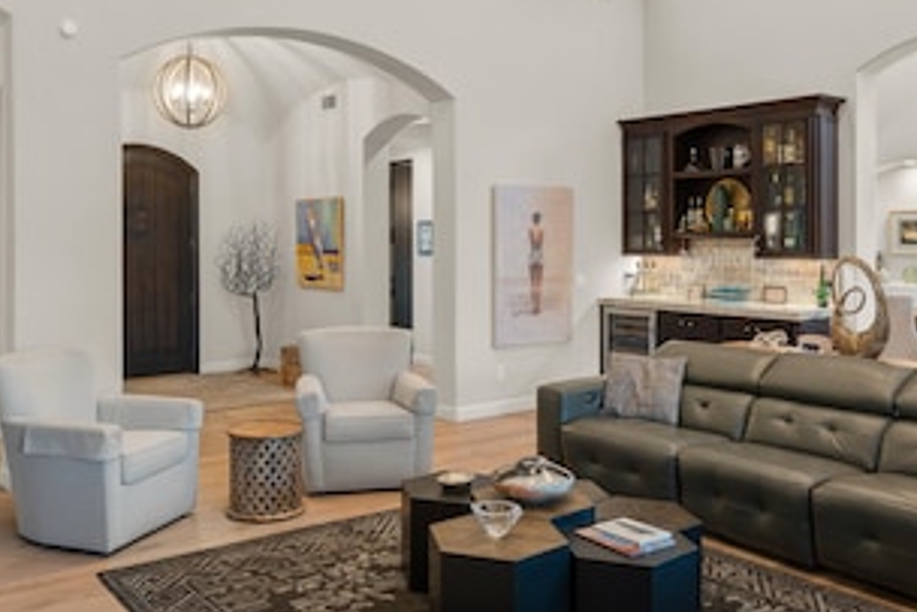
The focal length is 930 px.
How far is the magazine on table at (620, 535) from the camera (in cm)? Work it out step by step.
Edge pixels: (576, 531), (677, 542)
Actual span ≈ 34.9 cm
Apparent span = sqrt((677 - 576)^2 + (542 - 531)^2) = 102 px
Depth = focal length * actual span / apparent span = 930 * 34.9 / 102 = 318.2 cm
